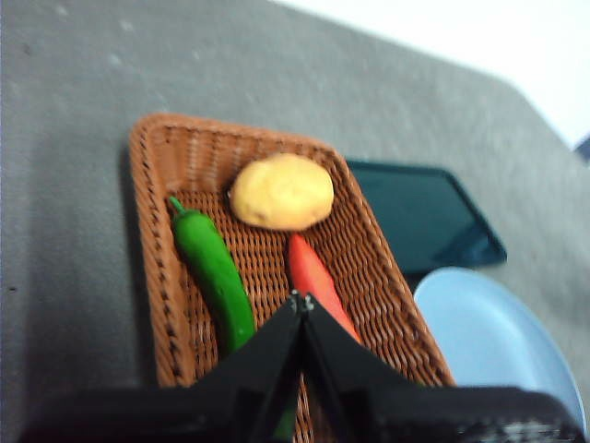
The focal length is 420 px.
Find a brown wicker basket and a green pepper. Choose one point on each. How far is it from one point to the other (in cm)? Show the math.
Brown wicker basket: pixel (152, 240), depth ~ 25.4 cm
Green pepper: pixel (213, 269), depth ~ 28.7 cm
Offset in the image plane ~ 3.6 cm
Depth offset = 28.7 - 25.4 = 3.3 cm
Straight-line distance = sqrt(offset in the image plane**2 + depth offset**2) = sqrt(3.6**2 + 3.3**2) = 4.9 cm
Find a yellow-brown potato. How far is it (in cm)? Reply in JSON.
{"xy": [281, 191], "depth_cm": 32.9}
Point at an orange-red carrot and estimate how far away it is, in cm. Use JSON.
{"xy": [315, 280], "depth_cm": 32.6}
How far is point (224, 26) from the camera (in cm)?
58.0
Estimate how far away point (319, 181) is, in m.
0.353
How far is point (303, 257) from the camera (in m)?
0.342
